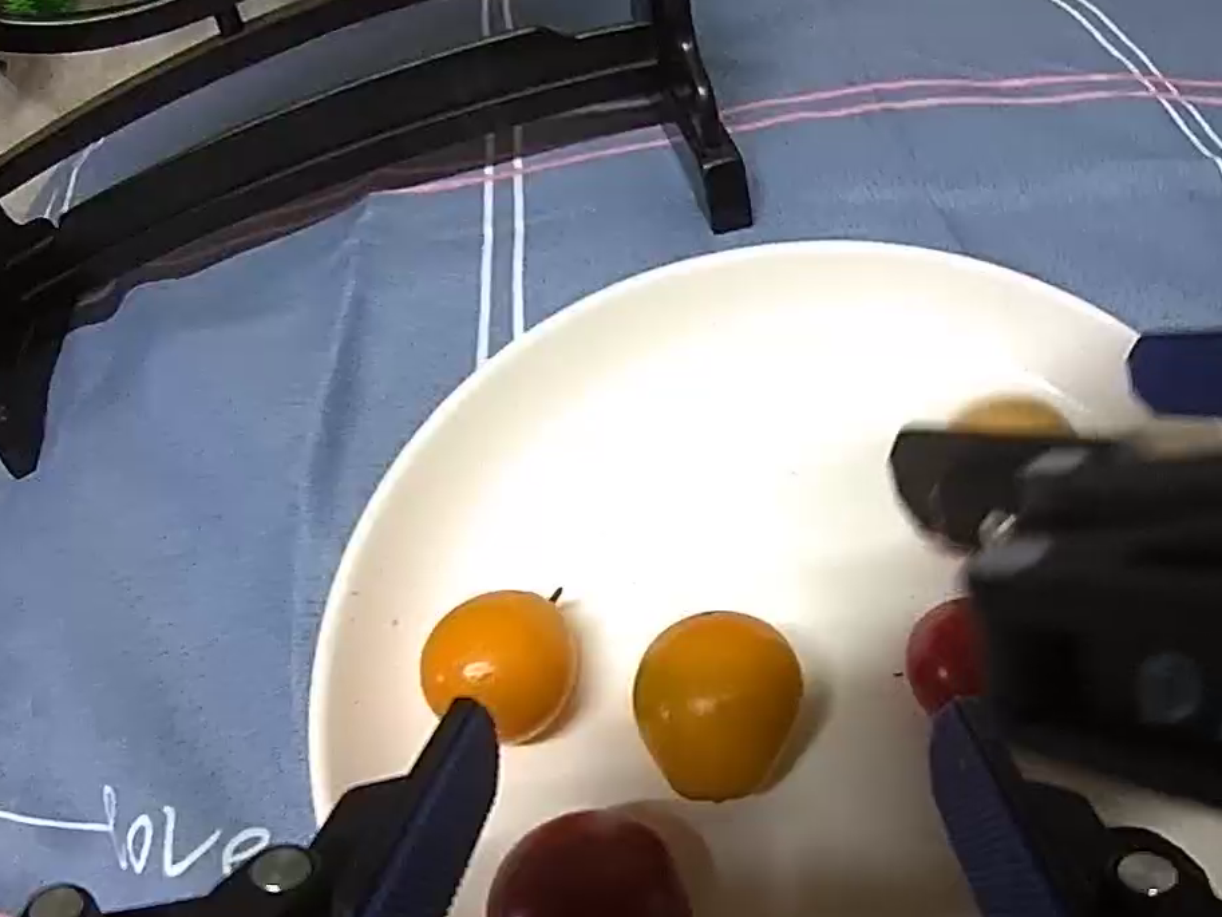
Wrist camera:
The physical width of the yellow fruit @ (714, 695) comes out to 35 millimeters.
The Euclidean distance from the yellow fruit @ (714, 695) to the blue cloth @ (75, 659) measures 227 millimeters.
